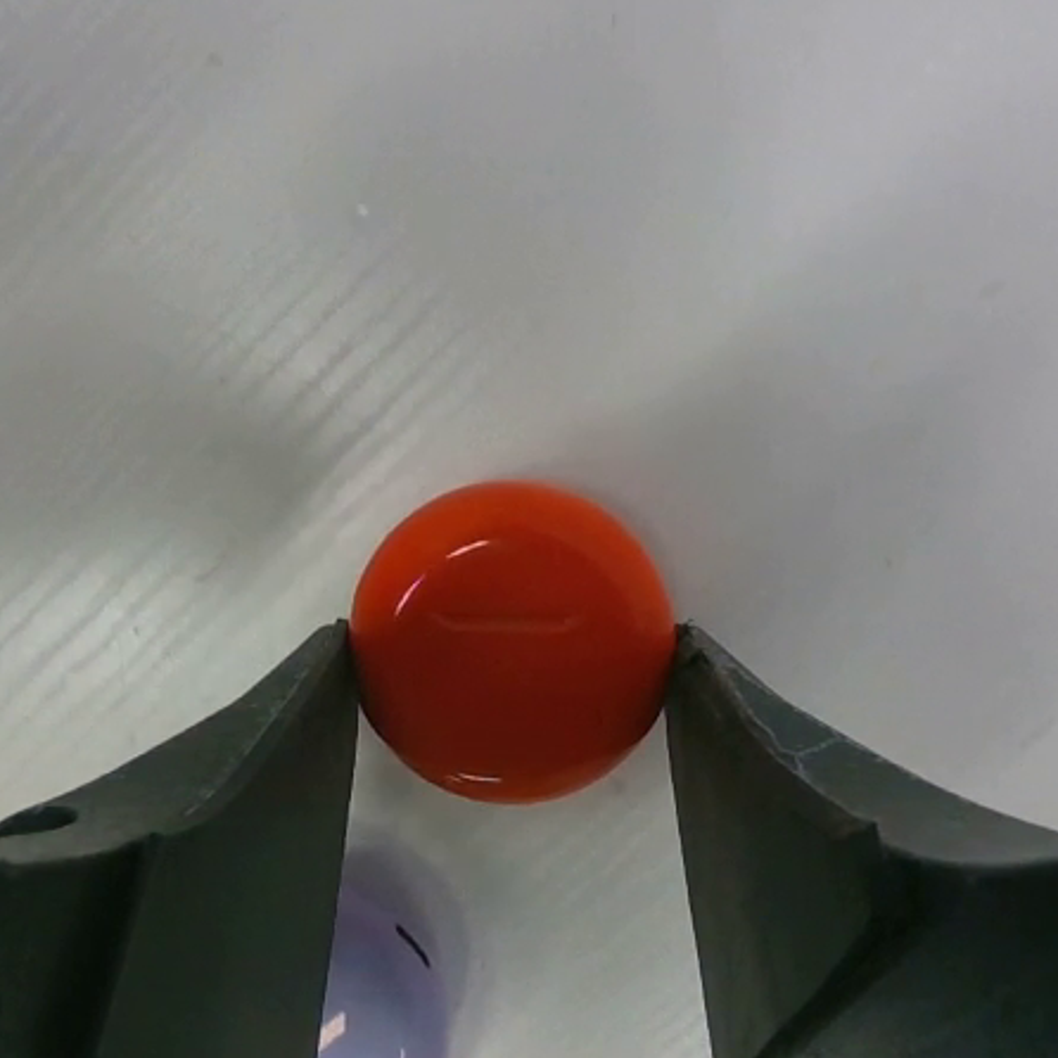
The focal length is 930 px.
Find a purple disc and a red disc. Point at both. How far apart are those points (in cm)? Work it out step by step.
Purple disc: at (380, 1056), depth: about 13.8 cm
Red disc: at (513, 620), depth: about 13.0 cm
Offset across the image: about 6.9 cm
Depth offset = 13.8 - 13.0 = 0.8 cm
Total distance = sqrt(offset across the image^2 + depth offset^2) = sqrt(6.9^2 + 0.8^2) = 6.9 cm
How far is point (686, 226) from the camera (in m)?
0.14
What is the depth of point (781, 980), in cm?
8.5
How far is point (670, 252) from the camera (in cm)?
14.5
